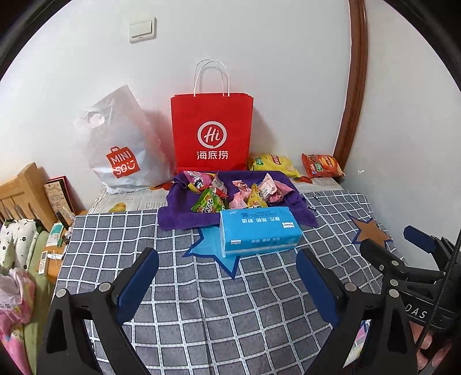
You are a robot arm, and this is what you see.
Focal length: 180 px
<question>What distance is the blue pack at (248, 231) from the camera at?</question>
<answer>Estimated at 32.5 cm.</answer>
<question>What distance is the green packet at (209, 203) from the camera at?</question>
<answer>Estimated at 40.7 cm.</answer>
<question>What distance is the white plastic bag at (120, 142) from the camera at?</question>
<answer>Estimated at 39.7 cm.</answer>
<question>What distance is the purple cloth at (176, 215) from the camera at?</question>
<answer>Estimated at 37.9 cm.</answer>
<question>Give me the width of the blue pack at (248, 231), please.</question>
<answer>I'd say 9.3 cm.</answer>
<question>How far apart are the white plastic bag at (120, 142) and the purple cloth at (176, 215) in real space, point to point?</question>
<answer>~25.9 cm</answer>
